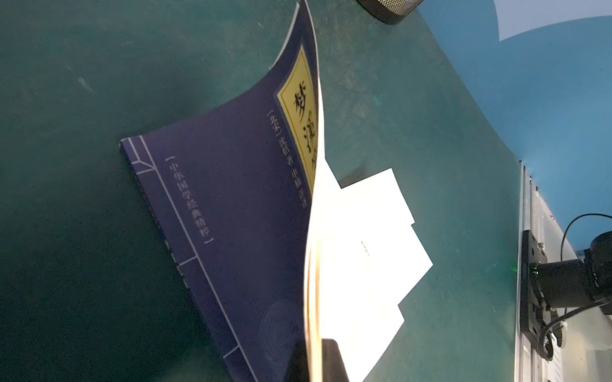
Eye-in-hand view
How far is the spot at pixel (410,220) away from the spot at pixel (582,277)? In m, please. Straight line: 0.296 metres.
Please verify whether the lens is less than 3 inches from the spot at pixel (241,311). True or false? false
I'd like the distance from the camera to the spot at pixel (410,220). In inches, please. 10.0 inches, roughly.
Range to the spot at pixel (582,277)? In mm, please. Roughly 340 millimetres.
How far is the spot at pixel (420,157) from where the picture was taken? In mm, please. Its depth is about 312 millimetres.
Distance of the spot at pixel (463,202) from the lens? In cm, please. 34.3 centimetres or so.
